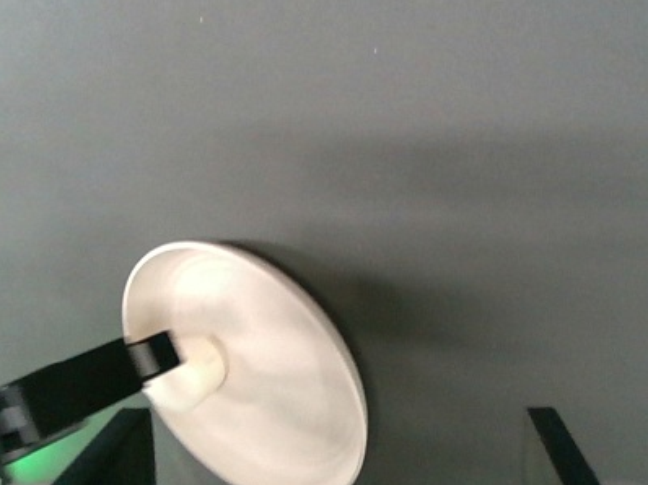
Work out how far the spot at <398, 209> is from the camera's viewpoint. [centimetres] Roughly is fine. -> 32
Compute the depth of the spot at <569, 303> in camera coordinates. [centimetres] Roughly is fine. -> 30
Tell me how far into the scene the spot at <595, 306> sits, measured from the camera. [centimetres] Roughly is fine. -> 29
